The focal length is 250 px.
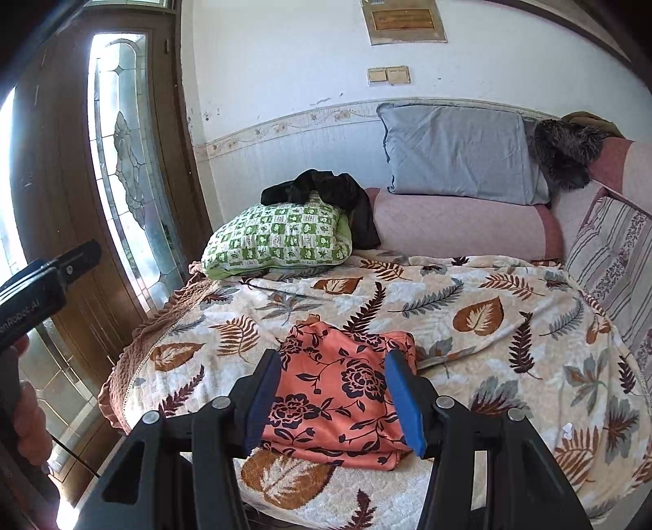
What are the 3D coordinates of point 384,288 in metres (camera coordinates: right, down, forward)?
(0.144, 0.002, 0.665)

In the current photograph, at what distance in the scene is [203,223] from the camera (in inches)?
49.20

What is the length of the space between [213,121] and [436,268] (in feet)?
4.327

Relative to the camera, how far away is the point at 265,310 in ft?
2.150

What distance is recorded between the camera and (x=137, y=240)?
0.867 metres

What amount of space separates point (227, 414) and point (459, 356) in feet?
1.518

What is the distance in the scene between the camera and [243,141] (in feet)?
3.486

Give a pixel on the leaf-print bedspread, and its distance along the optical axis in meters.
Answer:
(469, 310), 0.545 meters

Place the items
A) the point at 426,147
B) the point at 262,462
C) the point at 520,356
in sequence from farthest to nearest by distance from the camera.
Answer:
1. the point at 426,147
2. the point at 520,356
3. the point at 262,462

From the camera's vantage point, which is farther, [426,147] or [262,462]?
[426,147]

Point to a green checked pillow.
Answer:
(281, 241)

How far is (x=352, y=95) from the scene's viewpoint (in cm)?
81.8

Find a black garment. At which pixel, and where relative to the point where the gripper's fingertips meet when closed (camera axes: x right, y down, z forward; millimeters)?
(326, 192), offset (-16, -369, 702)

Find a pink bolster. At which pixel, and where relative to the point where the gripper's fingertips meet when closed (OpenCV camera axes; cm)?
(461,228), offset (41.9, -22.6, 58.6)

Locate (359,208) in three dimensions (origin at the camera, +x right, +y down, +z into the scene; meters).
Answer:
(0.098, -0.270, 0.829)

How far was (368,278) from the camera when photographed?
731 millimetres

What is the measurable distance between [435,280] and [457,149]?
496mm

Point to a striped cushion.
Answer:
[611, 261]

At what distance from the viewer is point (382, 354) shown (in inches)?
16.77

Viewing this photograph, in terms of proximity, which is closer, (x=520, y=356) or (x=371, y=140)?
(x=520, y=356)

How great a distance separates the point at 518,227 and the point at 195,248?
4.853ft

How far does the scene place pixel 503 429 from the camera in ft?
0.202

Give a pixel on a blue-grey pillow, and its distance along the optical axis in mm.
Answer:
(461, 155), 713 mm
